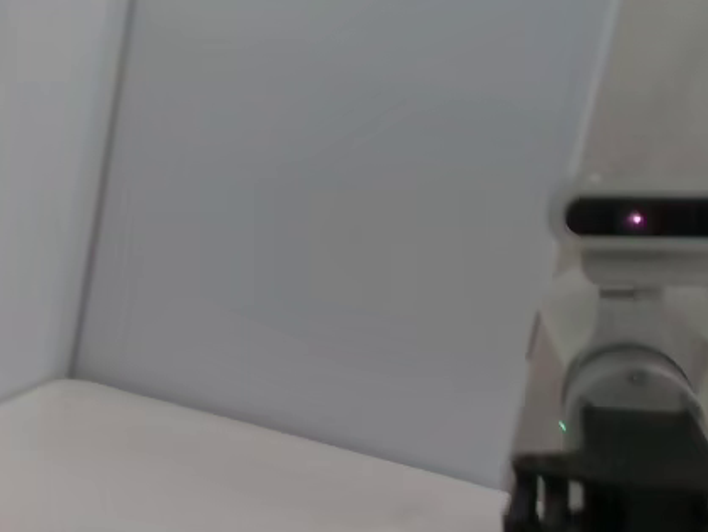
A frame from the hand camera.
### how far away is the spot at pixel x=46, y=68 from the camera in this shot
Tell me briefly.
Its depth is about 722 mm.

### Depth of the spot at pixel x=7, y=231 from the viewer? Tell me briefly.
731 mm or so.

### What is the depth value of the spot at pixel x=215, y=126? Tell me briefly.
Estimated at 824 mm.

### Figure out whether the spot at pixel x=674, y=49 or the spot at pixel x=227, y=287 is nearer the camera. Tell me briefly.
The spot at pixel x=227, y=287 sits closer.

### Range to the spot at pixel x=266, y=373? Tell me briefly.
It's roughly 884 mm from the lens.

